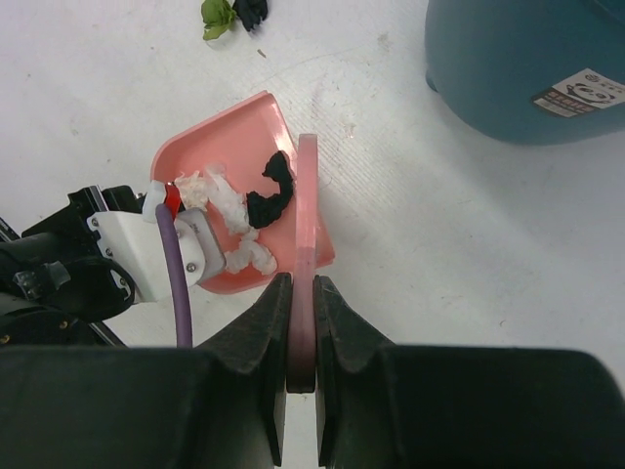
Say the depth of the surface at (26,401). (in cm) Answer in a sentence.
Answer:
The distance between the camera and the surface at (26,401) comes out to 3.1 centimetres.
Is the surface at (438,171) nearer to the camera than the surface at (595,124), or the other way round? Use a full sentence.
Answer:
Comparing the surface at (595,124) and the surface at (438,171), the smaller distance from the camera belongs to the surface at (595,124).
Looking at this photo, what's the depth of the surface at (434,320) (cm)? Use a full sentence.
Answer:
From where the picture was taken, the surface at (434,320) is about 40.1 centimetres away.
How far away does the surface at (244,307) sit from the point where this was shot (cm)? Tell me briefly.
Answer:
The depth of the surface at (244,307) is 42.2 centimetres.
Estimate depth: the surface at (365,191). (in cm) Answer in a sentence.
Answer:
The distance between the camera and the surface at (365,191) comes out to 40.3 centimetres.
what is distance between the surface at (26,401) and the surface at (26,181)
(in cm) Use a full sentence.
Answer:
The distance of the surface at (26,401) from the surface at (26,181) is about 52.0 centimetres.
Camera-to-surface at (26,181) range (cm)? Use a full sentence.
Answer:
Relative to the camera, the surface at (26,181) sits at a depth of 44.4 centimetres.
